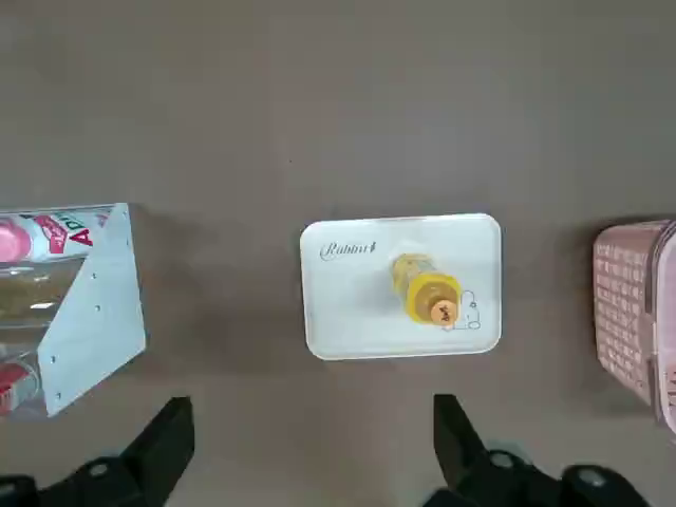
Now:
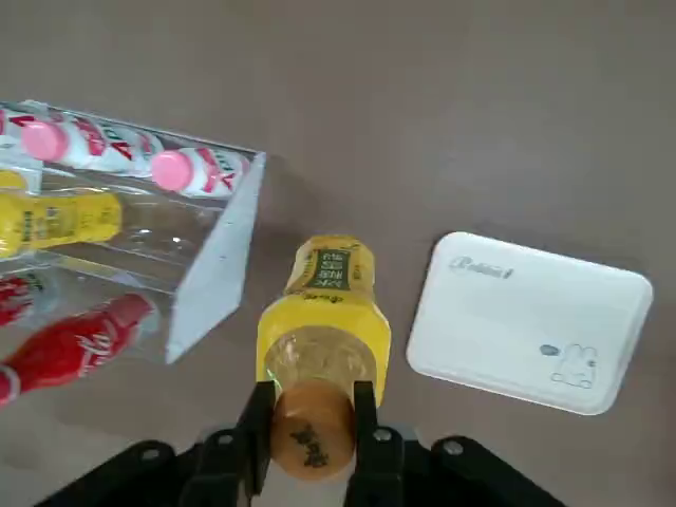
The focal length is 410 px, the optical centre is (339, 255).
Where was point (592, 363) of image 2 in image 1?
[473, 305]
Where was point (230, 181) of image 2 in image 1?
[87, 237]
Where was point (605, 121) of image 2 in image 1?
[408, 91]
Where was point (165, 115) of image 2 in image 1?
[27, 196]
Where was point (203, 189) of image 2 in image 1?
[50, 252]
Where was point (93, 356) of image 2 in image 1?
out of view
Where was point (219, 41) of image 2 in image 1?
[55, 118]
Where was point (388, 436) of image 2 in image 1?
on the gripper
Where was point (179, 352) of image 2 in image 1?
[64, 403]
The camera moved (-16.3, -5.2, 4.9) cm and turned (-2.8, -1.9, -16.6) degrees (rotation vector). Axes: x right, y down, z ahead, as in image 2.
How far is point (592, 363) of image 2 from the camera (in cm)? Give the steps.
Same point in image 1: (473, 305)
Lens distortion: small
Corrected for the turn = (473, 305) rotated by (2.8, 1.9, 16.6) degrees = (470, 324)
Parallax in x = 470 − 592 = -122 px
Pixels from centre = 470 − 339 = 131 px
Depth = (focal length × move right − pixels from centre × move ahead) ÷ parallax = (410 × (-16.3) − 131 × 4.9) ÷ (-122) = (-6683 − 641.9) ÷ (-122) = -7324.9 ÷ (-122) = 60.0 cm
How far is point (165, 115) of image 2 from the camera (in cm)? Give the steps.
Same point in image 1: (27, 196)
Lens distortion: small
Corrected for the turn = (27, 196) rotated by (2.8, 1.9, 16.6) degrees = (76, 93)
Parallax in x = 76 − 165 = -89 px
Pixels from centre = 76 − 339 = -263 px
Depth = (focal length × move right − pixels from centre × move ahead) ÷ parallax = (410 × (-16.3) − (-263) × 4.9) ÷ (-89) = (-6683 − (-1288.7)) ÷ (-89) = -5394.3 ÷ (-89) = 60.6 cm
